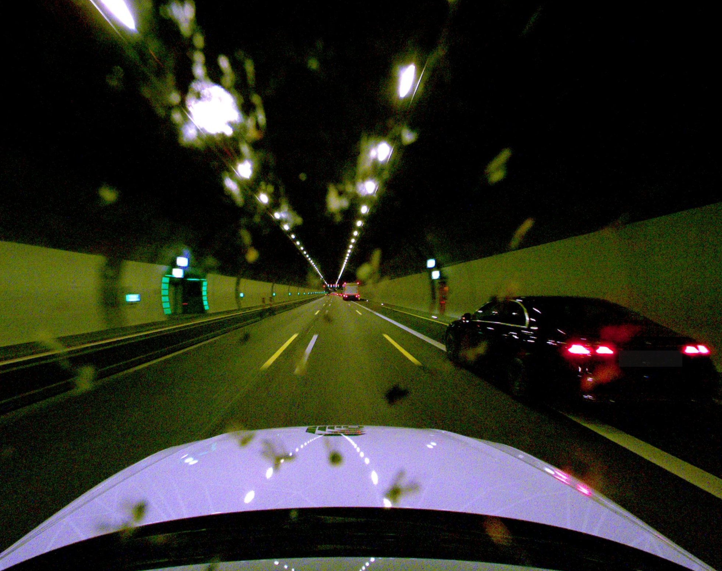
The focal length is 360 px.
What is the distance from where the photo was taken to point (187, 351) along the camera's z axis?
9377 millimetres

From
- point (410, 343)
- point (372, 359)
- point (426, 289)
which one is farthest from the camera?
point (426, 289)

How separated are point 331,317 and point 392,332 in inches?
357

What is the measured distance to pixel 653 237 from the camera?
27.2 ft

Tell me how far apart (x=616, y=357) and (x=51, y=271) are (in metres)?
15.3

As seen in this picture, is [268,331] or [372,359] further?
[268,331]

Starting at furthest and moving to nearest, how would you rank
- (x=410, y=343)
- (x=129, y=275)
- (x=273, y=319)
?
1. (x=273, y=319)
2. (x=129, y=275)
3. (x=410, y=343)

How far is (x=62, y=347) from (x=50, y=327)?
79.0 inches

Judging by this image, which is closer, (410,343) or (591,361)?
(591,361)

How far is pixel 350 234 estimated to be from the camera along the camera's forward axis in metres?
37.8

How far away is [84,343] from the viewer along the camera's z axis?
10790 millimetres

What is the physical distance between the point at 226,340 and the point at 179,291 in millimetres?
14780

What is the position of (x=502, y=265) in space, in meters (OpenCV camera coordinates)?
(5.76, -0.80, 15.36)

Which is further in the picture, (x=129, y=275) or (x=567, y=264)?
(x=129, y=275)

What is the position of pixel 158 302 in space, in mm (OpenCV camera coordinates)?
(-11224, 913, 18737)

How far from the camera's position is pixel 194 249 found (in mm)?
21712

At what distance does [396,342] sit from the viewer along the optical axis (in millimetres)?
10983

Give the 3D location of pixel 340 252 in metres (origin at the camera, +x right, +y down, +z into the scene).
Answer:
(-3.51, -5.14, 56.37)

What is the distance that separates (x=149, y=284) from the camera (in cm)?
1778

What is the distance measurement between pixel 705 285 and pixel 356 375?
6.85 m

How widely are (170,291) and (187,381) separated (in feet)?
62.4

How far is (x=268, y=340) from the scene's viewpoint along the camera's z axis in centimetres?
1152

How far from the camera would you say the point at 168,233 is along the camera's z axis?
17.7m
